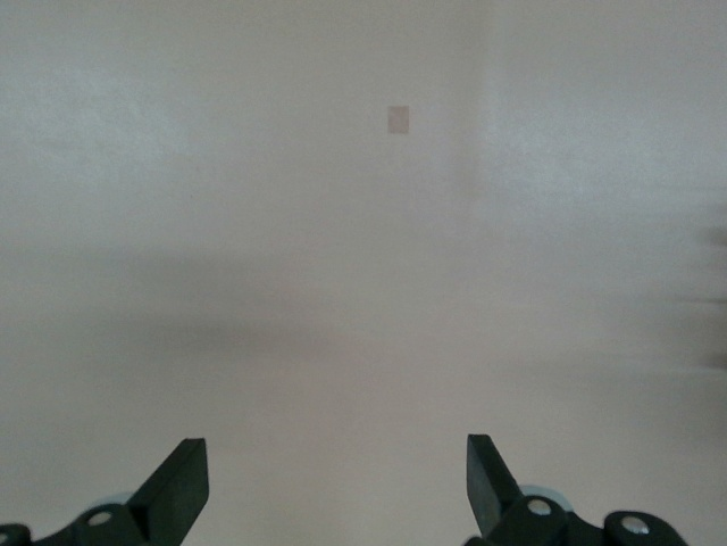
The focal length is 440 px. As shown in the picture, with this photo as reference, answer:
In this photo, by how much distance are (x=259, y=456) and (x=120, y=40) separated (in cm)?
51.2

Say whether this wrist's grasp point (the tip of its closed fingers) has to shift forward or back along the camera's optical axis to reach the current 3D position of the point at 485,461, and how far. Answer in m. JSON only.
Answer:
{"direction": "back", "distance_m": 0.036}

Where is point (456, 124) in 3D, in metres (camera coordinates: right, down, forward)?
(0.100, -0.173, 0.495)

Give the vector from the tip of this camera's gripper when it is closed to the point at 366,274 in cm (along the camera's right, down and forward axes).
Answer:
(0.9, -6.6, 35.8)

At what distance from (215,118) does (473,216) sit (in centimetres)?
31.4

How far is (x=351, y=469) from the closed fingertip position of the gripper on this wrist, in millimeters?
438

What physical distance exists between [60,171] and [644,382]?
0.744 meters

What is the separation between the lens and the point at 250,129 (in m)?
0.495

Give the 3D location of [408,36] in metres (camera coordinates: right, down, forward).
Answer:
(0.045, -0.264, 0.480)

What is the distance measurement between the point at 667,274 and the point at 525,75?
11.43 inches

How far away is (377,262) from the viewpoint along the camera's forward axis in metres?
0.520

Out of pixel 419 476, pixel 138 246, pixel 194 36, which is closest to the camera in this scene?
pixel 194 36

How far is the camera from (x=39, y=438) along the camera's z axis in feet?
1.812

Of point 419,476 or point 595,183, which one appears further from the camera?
point 419,476

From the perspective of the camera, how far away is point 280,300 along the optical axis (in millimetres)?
527

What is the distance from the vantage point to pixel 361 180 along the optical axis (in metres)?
0.505

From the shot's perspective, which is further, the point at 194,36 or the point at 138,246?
the point at 138,246

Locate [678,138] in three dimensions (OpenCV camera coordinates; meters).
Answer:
(0.356, -0.160, 0.499)

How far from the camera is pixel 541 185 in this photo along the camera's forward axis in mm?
507

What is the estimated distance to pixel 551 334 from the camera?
1.756ft

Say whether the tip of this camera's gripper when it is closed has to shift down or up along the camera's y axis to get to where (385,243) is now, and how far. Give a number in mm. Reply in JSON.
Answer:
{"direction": "up", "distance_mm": 102}

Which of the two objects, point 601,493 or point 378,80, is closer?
point 378,80

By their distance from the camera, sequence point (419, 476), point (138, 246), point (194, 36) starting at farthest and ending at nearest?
point (419, 476), point (138, 246), point (194, 36)

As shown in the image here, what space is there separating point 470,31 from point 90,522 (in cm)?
53.0

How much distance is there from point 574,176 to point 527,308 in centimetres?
16.2

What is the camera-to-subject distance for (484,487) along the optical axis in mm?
125

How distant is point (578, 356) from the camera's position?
1.771ft
